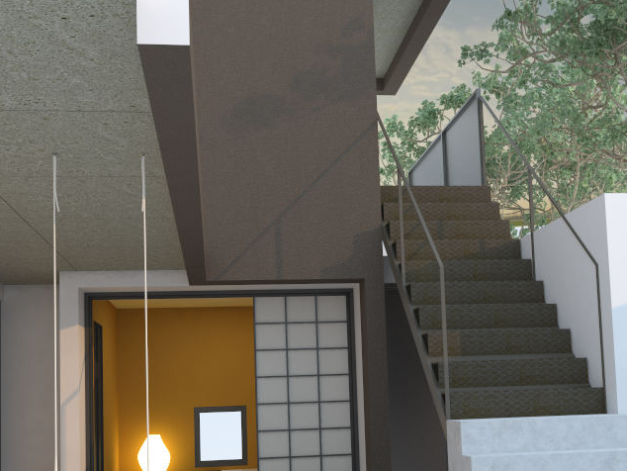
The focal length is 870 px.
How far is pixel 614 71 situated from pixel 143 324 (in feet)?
20.6

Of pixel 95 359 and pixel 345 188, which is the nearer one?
pixel 345 188

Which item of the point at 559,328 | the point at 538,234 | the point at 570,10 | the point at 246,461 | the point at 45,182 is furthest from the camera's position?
the point at 246,461

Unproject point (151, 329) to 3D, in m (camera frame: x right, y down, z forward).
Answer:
(-2.04, 1.19, 11.01)

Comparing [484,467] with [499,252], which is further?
[499,252]

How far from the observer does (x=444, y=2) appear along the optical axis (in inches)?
371

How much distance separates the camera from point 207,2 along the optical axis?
26.9ft

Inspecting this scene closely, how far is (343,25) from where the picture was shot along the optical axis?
832cm

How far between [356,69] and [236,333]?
13.8ft

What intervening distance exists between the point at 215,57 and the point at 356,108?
4.44 feet

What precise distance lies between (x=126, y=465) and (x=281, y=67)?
213 inches

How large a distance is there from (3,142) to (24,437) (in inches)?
198

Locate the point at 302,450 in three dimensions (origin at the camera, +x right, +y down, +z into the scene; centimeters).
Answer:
(-11, 208, 829)

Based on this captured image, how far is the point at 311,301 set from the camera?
8584 millimetres

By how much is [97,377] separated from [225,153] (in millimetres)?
2849

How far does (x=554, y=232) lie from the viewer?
6886 mm

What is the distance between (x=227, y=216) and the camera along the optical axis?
7857 millimetres

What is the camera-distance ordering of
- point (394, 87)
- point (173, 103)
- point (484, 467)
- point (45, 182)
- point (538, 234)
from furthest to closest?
point (394, 87), point (538, 234), point (484, 467), point (45, 182), point (173, 103)

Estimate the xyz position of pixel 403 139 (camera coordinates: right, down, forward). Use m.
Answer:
(1.53, -1.62, 14.94)

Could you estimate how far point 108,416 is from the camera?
9.75 m

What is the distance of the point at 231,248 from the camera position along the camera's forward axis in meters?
7.81

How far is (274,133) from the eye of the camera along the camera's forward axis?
8049 mm

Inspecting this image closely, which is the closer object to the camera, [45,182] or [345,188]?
[45,182]
